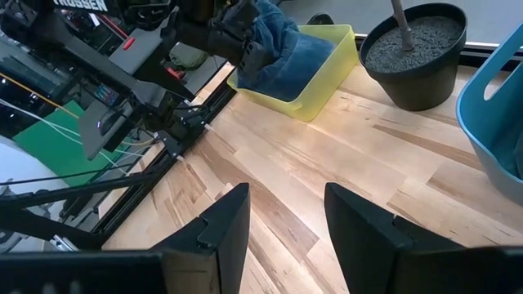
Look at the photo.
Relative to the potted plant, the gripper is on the left.
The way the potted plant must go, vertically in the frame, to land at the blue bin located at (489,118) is down.
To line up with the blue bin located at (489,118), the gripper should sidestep right.
